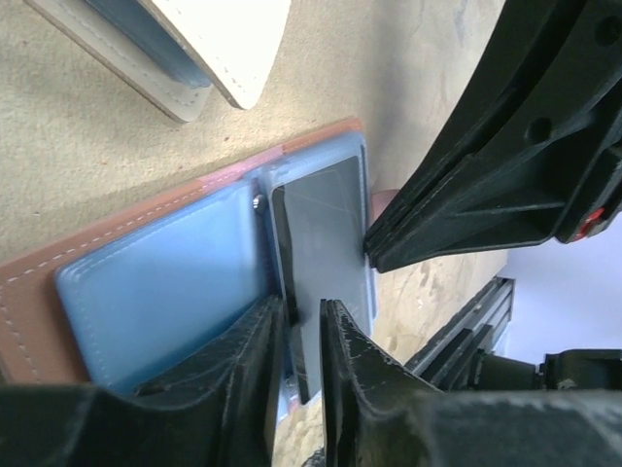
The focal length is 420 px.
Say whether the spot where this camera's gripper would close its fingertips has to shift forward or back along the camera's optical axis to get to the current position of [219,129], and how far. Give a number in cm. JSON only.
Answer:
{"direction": "back", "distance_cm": 2.0}

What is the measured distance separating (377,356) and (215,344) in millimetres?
37

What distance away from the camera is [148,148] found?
0.11m

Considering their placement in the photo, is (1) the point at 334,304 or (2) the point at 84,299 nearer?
(2) the point at 84,299

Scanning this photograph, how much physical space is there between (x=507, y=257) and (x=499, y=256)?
0.13 m

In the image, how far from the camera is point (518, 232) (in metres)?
0.18

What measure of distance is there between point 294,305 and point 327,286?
0.02 meters

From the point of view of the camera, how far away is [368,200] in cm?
18.6

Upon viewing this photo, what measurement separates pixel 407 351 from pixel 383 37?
0.21m

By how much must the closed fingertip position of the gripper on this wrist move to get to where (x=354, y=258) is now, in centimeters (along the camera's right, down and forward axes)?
(2.2, -1.5, 3.1)

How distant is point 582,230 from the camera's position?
0.17m

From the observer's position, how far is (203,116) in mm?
122

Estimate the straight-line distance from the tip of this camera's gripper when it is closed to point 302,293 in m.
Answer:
0.005

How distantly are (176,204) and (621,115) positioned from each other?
0.475 ft

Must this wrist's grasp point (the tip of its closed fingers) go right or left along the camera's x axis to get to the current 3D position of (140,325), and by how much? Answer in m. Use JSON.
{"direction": "left", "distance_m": 0.039}

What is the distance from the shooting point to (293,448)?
0.604 ft

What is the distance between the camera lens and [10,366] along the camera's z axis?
85 mm

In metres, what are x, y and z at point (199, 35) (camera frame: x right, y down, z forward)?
(-0.021, -0.038, 0.081)

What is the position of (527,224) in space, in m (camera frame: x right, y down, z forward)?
(0.096, -0.004, 0.183)

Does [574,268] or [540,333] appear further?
[540,333]

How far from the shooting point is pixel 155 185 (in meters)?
0.11

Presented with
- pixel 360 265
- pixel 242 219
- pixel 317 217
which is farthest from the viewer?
pixel 360 265

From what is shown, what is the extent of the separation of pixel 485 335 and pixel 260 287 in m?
0.43

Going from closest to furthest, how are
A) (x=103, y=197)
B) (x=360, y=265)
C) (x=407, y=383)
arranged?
(x=407, y=383) < (x=103, y=197) < (x=360, y=265)

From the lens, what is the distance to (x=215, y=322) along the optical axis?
0.12 metres

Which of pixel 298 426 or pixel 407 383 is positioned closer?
pixel 407 383

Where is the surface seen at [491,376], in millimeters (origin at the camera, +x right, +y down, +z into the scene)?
(184, 145, 420)
